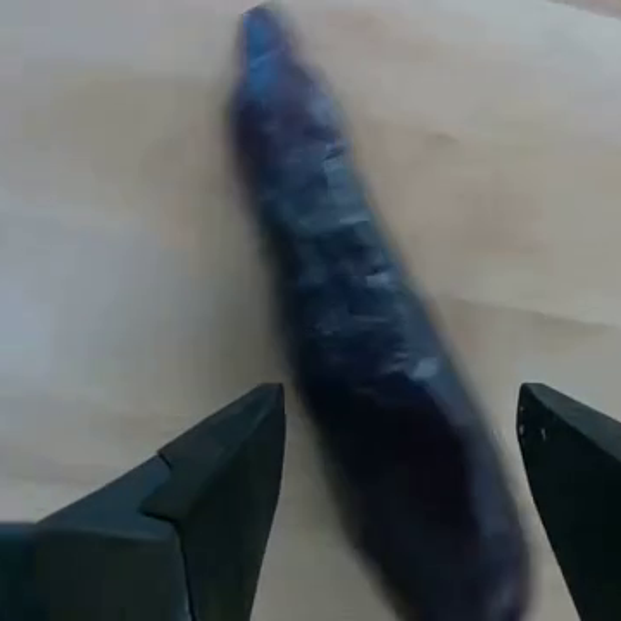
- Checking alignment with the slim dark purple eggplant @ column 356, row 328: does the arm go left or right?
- From what I can see, left.
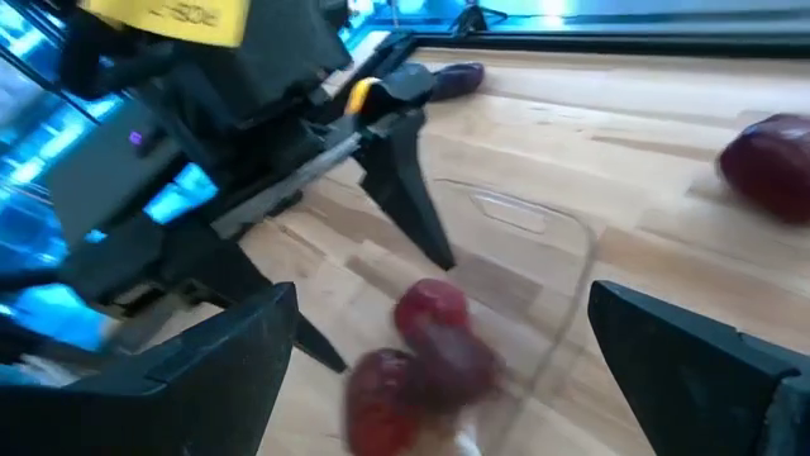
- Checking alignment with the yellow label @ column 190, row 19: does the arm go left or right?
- From what I can see, left.
